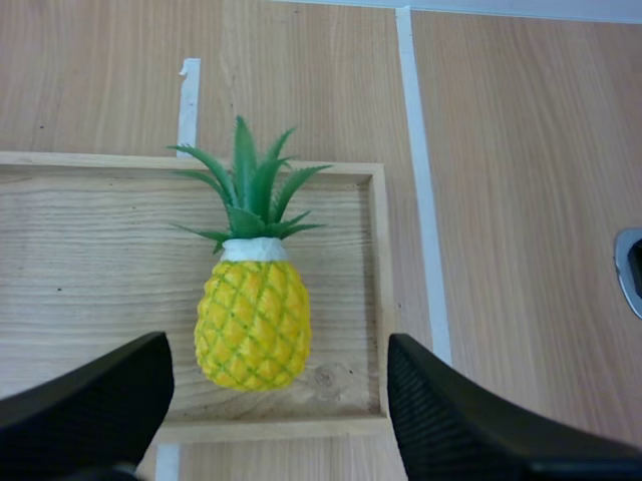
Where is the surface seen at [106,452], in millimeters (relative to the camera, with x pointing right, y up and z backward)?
(-47, -45, -83)

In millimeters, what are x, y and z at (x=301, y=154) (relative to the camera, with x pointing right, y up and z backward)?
(-16, 62, -272)

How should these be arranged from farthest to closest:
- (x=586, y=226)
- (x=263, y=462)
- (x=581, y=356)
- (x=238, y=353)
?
1. (x=586, y=226)
2. (x=581, y=356)
3. (x=263, y=462)
4. (x=238, y=353)

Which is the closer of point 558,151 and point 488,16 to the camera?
point 558,151

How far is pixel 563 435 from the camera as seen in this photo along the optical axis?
6.0cm

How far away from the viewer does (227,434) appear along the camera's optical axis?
0.202 meters

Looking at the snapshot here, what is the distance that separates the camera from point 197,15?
0.294 m

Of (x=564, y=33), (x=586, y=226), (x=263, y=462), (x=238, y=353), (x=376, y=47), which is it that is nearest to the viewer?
(x=238, y=353)

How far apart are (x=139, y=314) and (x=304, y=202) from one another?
0.393 feet

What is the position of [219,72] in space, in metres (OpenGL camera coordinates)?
(-0.076, 0.125, -0.283)

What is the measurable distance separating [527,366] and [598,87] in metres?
0.234

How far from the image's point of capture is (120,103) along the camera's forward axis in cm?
26.9

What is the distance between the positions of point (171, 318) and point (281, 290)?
3.36 inches

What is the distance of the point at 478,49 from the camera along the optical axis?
31.2 cm

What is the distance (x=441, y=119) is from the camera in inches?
11.46

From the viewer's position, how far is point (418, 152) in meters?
0.282

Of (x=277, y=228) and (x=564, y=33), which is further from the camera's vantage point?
(x=564, y=33)

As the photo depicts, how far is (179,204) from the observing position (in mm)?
246

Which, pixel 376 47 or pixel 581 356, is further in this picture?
pixel 376 47

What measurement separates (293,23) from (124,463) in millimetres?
307

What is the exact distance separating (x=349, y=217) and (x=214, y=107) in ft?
0.411

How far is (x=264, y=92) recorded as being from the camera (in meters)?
0.282

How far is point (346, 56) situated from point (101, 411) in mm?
287
